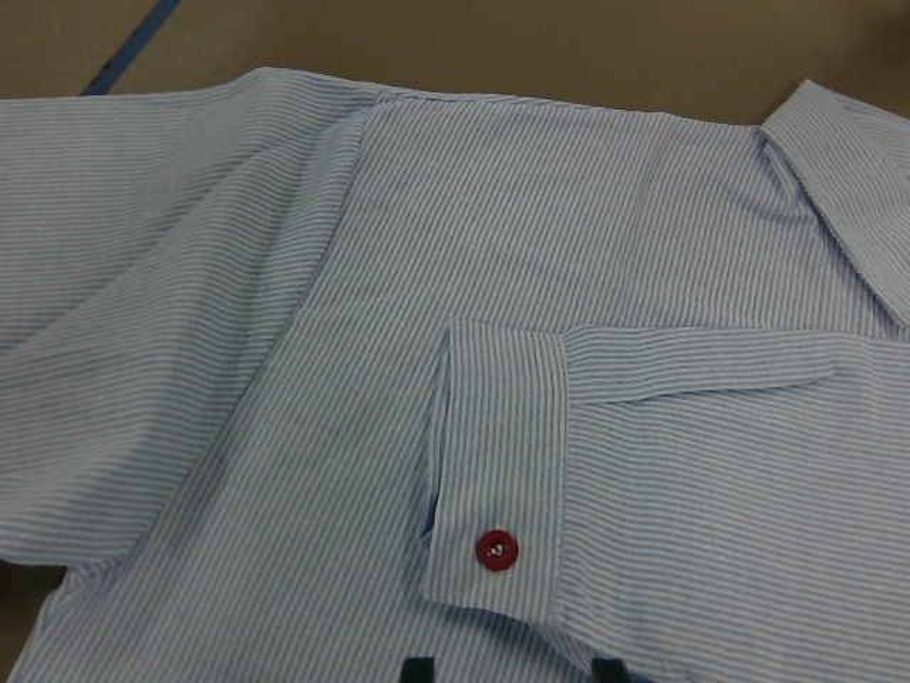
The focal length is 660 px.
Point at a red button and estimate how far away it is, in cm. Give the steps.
Pixel: (498, 548)
Opposite edges: (482, 535), (510, 563)
Apparent size = √((510 − 482)² + (563 − 535)²) = 40 px
Real size ≈ 1.3 cm
Distance from the camera = focal length × real size ÷ apparent size = 660 × 1.3 ÷ 40 = 21.4 cm
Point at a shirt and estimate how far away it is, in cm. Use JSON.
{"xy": [336, 327], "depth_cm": 25.3}
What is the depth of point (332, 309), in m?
0.257
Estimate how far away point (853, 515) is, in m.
0.230
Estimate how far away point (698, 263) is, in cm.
27.3
